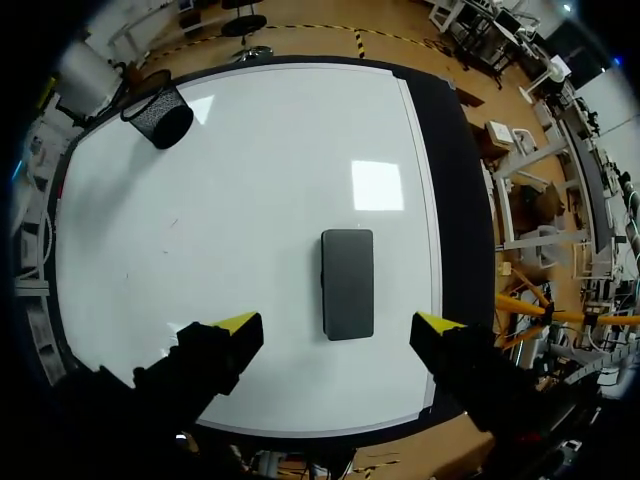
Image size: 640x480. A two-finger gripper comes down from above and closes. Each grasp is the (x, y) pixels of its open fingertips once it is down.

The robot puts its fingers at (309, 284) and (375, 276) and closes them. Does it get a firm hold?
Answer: Yes

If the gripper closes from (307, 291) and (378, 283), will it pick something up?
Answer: Yes

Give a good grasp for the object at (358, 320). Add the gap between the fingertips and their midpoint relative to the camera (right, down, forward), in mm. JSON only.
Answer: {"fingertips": [[305, 282], [378, 280]], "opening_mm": 79, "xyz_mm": [12, 44, 218]}

